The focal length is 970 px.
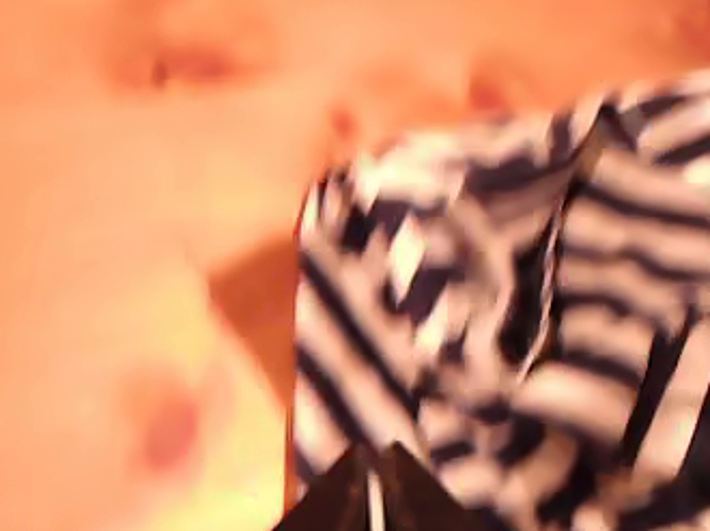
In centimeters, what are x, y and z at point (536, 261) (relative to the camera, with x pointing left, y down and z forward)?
(-6.1, -0.1, 32.8)

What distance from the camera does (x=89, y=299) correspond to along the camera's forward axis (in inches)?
12.00

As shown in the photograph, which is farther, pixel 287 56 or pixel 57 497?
pixel 287 56

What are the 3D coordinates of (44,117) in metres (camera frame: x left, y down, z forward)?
(0.105, -0.050, 0.329)

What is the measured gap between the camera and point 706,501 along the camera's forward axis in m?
0.315

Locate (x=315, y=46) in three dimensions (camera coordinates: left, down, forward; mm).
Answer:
(16, -86, 380)

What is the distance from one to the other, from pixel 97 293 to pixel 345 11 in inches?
6.33

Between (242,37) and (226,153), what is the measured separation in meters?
0.054

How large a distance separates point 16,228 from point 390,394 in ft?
0.427

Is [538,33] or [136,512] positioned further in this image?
[538,33]

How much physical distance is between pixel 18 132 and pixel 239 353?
0.344 feet

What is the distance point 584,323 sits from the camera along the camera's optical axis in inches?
12.67

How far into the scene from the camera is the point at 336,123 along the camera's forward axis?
0.366 m

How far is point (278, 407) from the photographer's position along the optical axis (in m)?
0.308

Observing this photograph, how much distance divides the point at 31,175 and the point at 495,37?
0.202 m

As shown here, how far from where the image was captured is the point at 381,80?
0.383 metres

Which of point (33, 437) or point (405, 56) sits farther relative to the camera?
point (405, 56)

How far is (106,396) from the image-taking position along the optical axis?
0.961 ft

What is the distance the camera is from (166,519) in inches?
11.10

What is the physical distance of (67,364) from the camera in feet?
0.964

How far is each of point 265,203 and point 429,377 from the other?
8.5 centimetres
